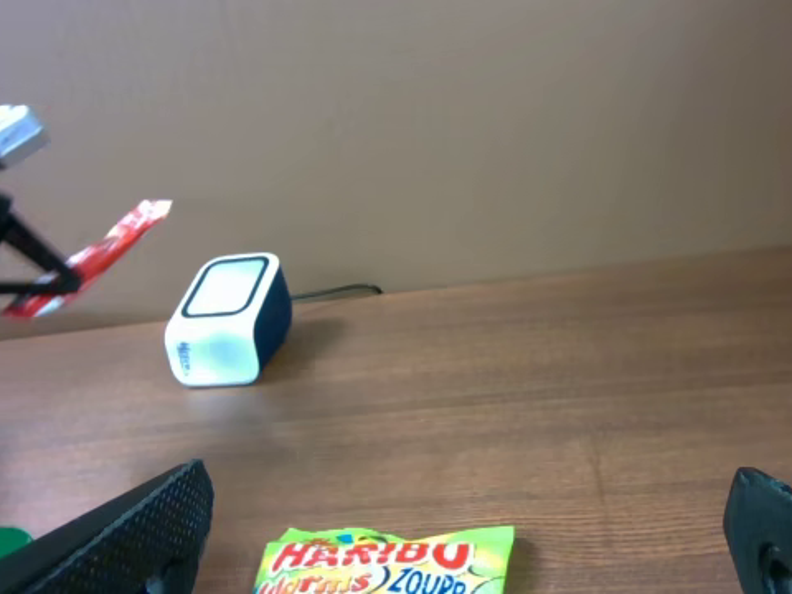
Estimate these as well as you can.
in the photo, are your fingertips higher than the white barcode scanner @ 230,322 No.
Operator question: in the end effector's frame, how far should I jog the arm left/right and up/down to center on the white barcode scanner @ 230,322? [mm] To center the white barcode scanner @ 230,322 on the tool axis, the gripper moves 218 mm to the left and 151 mm down.
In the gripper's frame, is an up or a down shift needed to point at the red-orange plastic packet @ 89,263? For pointing at the red-orange plastic packet @ 89,263, the required vertical shift in the tool frame is down.
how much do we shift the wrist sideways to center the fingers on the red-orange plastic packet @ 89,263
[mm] The horizontal offset in the image from the tool tip to the red-orange plastic packet @ 89,263 is 295 mm to the left.
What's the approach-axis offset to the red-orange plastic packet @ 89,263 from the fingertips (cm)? The gripper's remaining advance to be level with the red-orange plastic packet @ 89,263 is 31.0 cm.
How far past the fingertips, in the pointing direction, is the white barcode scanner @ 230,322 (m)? To be level with the white barcode scanner @ 230,322, the gripper must still advance 0.354 m.
